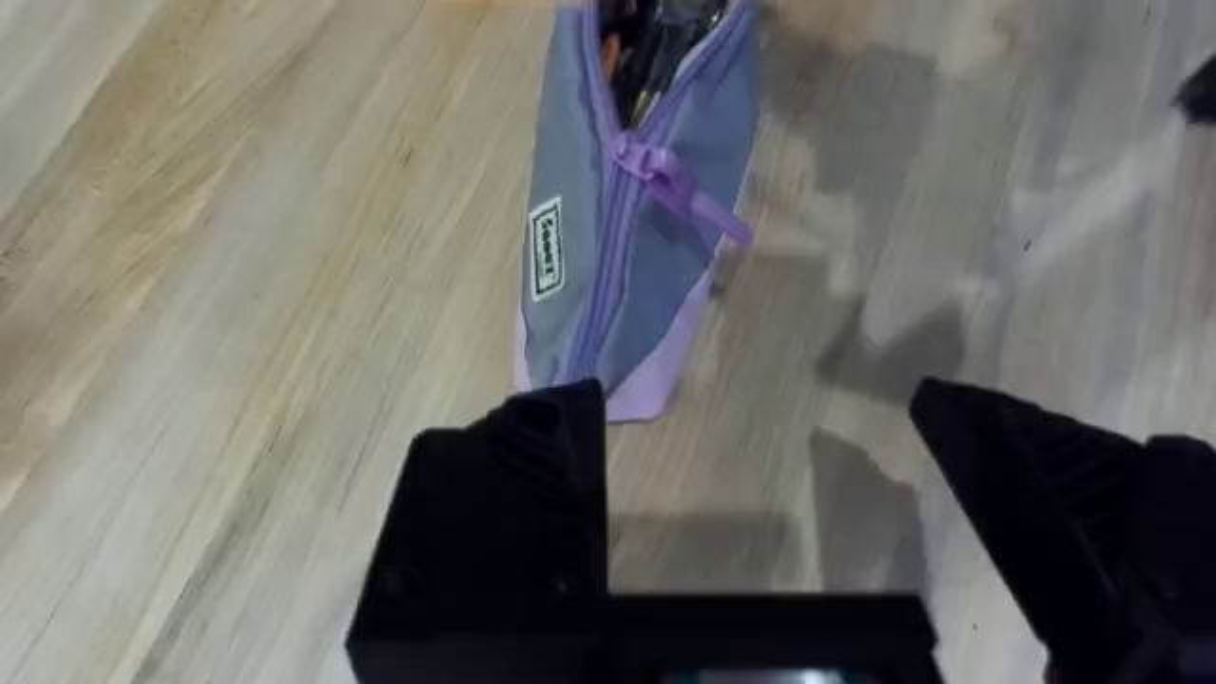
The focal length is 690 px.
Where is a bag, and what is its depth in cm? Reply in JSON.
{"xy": [637, 190], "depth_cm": 24.0}
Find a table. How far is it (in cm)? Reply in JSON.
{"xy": [228, 287], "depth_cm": 33.7}
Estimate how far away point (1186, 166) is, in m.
0.348
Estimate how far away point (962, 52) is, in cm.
36.9
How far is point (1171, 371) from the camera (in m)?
0.318
